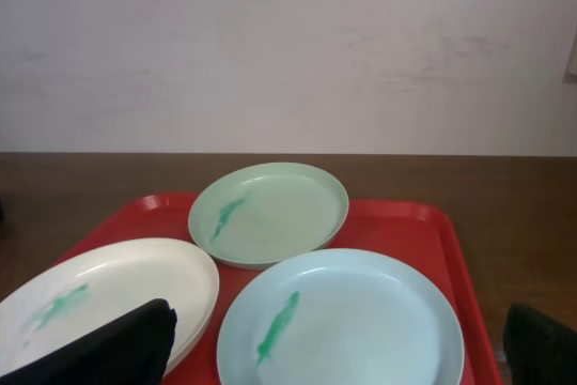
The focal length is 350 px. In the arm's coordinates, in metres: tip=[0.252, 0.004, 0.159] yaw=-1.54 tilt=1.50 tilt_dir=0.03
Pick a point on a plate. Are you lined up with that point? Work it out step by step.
Plate: at (341, 320)
Spot straight below the gripper: below the picture
Gap right in the picture ≈ 0.000 m
Gap up in the picture ≈ 0.141 m
Picture right, in the arm's axes = (cos(yaw), sin(yaw)) = (cos(-1.54), sin(-1.54)) = (0.031, -1.000)
Picture up, in the arm's axes = (-sin(yaw), cos(yaw)) = (1.000, 0.031)
Move = gap right × picture right + gap up × picture up = 0.000 × (0.031, -1.000) + 0.141 × (1.000, 0.031) = (0.141, 0.004) m
New position = tip + move = (0.252, 0.004) + (0.141, 0.004) = (0.393, 0.008) m
Length of the move = √(0.141² + 0.004²) = 0.141 m
Lined up (within 0.02 m)? 0.141 ≥ 0.02, so no
